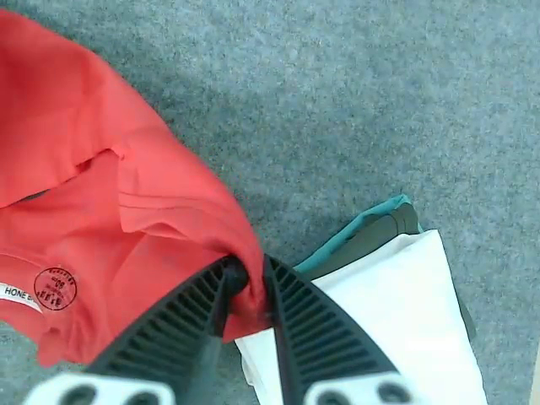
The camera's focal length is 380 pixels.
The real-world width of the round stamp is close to 1in.
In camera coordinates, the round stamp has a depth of 8in.
